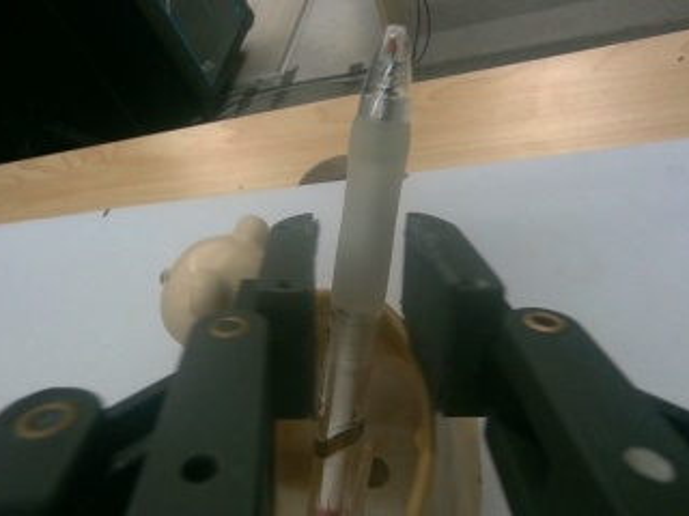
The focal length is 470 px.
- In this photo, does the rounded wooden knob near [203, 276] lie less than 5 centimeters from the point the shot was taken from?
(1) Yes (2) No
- (2)
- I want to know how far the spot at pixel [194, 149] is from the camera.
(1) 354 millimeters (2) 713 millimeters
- (1)
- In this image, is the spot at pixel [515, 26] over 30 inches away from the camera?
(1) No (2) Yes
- (2)
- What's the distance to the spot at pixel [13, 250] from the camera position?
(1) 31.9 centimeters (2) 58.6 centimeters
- (1)
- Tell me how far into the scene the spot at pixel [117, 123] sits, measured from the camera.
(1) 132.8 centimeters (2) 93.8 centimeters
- (1)
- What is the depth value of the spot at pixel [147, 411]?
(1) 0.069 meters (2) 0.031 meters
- (1)
